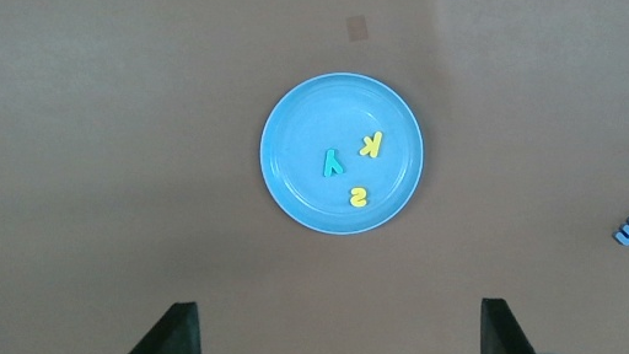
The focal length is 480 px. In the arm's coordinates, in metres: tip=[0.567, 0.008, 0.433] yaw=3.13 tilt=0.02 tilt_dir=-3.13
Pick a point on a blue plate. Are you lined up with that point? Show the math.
Blue plate: at (332, 111)
Spot straight below the gripper: (358, 148)
Error right in the image ≈ -0.031 m
Error up in the image ≈ 0.048 m
Image right, in the arm's axes = (cos(yaw), sin(yaw)) = (cos(3.13), sin(3.13)) = (-1.000, 0.012)
Image up, in the arm's axes = (-sin(yaw), cos(yaw)) = (-0.012, -1.000)
Move = error right × image right + error up × image up = -0.031 × (-1.000, 0.012) + 0.048 × (-0.012, -1.000) = (0.030, -0.048) m
New position = tip + move = (0.567, 0.008) + (0.030, -0.048) = (0.597, -0.040) m
Distance to move = √(0.030² + (-0.048)²) = 0.057 m
Lined up (within 0.02 m)? 0.057 ≥ 0.02, so no
